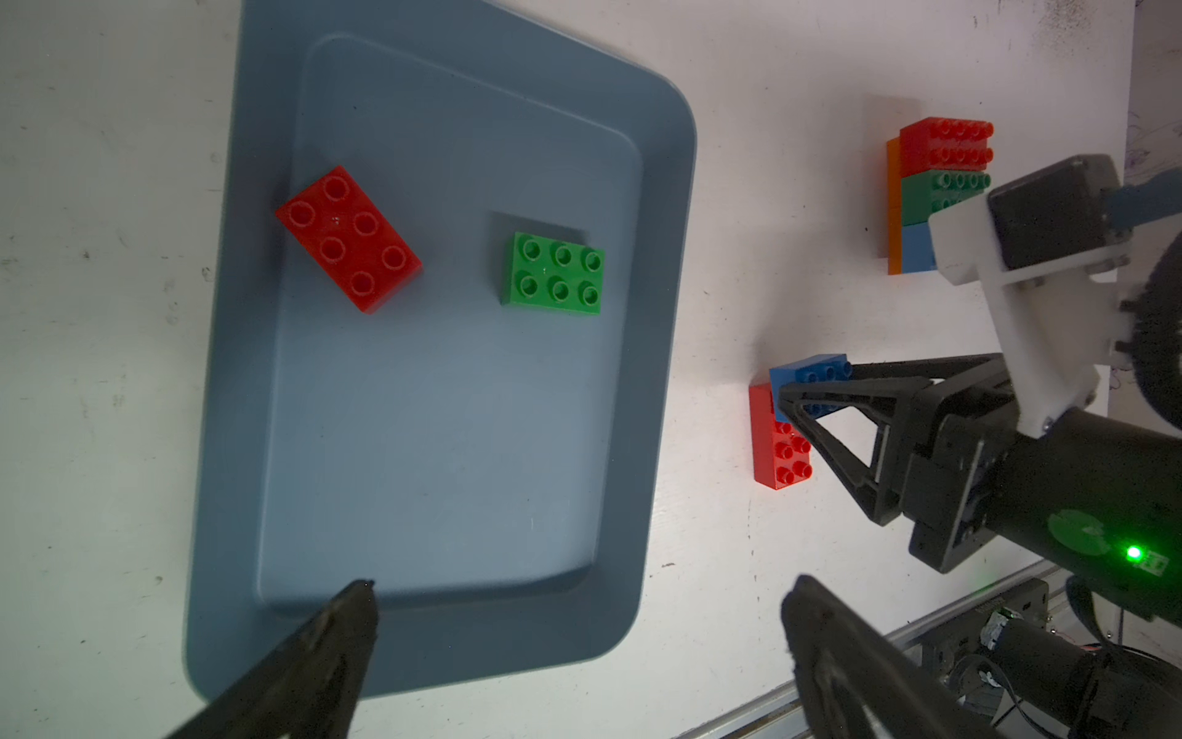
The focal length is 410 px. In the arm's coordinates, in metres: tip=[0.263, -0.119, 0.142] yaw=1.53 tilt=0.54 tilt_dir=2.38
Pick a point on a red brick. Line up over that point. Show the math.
Red brick: pixel (349, 238)
Going straight down, the gripper lands at: (491, 448)
Gap right in the image ≈ -0.059 m
Gap up in the image ≈ 0.094 m
Image right, in the arm's axes = (cos(yaw), sin(yaw)) = (cos(1.53), sin(1.53)) = (0.041, 0.999)
Image up, in the arm's axes = (-sin(yaw), cos(yaw)) = (-0.999, 0.041)
Move = gap right × image right + gap up × image up = -0.059 × (0.041, 0.999) + 0.094 × (-0.999, 0.041) = (-0.096, -0.055) m
Goal = tip + move = (0.263, -0.119) + (-0.096, -0.055) = (0.167, -0.174) m
Length of the move = √((-0.096)² + (-0.055)²) = 0.111 m
Lined up before moving (within 0.02 m)? 0.111 ≥ 0.02, so no
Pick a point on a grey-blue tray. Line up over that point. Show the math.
Grey-blue tray: pixel (447, 448)
Going straight down, the gripper lands at: (491, 448)
Gap right in the image ≈ -0.022 m
Gap up in the image ≈ 0.002 m
Image right, in the arm's axes = (cos(yaw), sin(yaw)) = (cos(1.53), sin(1.53)) = (0.041, 0.999)
Image up, in the arm's axes = (-sin(yaw), cos(yaw)) = (-0.999, 0.041)
Move = gap right × image right + gap up × image up = -0.022 × (0.041, 0.999) + 0.002 × (-0.999, 0.041) = (-0.003, -0.022) m
Goal = tip + move = (0.263, -0.119) + (-0.003, -0.022) = (0.260, -0.141) m
Length of the move = √((-0.003)² + (-0.022)²) = 0.022 m
Lined up before moving (within 0.02 m)? 0.022 ≥ 0.02, so no
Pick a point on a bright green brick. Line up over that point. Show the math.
Bright green brick: pixel (555, 275)
Going straight down, the gripper lands at: (491, 448)
Gap right in the image ≈ 0.030 m
Gap up in the image ≈ 0.083 m
Image right, in the arm's axes = (cos(yaw), sin(yaw)) = (cos(1.53), sin(1.53)) = (0.041, 0.999)
Image up, in the arm's axes = (-sin(yaw), cos(yaw)) = (-0.999, 0.041)
Move = gap right × image right + gap up × image up = 0.030 × (0.041, 0.999) + 0.083 × (-0.999, 0.041) = (-0.082, 0.033) m
Goal = tip + move = (0.263, -0.119) + (-0.082, 0.033) = (0.181, -0.086) m
Length of the move = √((-0.082)² + 0.033²) = 0.088 m
Lined up before moving (within 0.02 m)? 0.088 ≥ 0.02, so no
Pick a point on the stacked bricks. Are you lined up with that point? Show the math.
Stacked bricks: pixel (928, 198)
Going straight down, the gripper lands at: (491, 448)
Gap right in the image ≈ 0.295 m
Gap up in the image ≈ 0.142 m
Image right, in the arm's axes = (cos(yaw), sin(yaw)) = (cos(1.53), sin(1.53)) = (0.041, 0.999)
Image up, in the arm's axes = (-sin(yaw), cos(yaw)) = (-0.999, 0.041)
Move = gap right × image right + gap up × image up = 0.295 × (0.041, 0.999) + 0.142 × (-0.999, 0.041) = (-0.130, 0.301) m
Goal = tip + move = (0.263, -0.119) + (-0.130, 0.301) = (0.133, 0.182) m
Length of the move = √((-0.130)² + 0.301²) = 0.328 m
Lined up (within 0.02 m)? 0.328 ≥ 0.02, so no
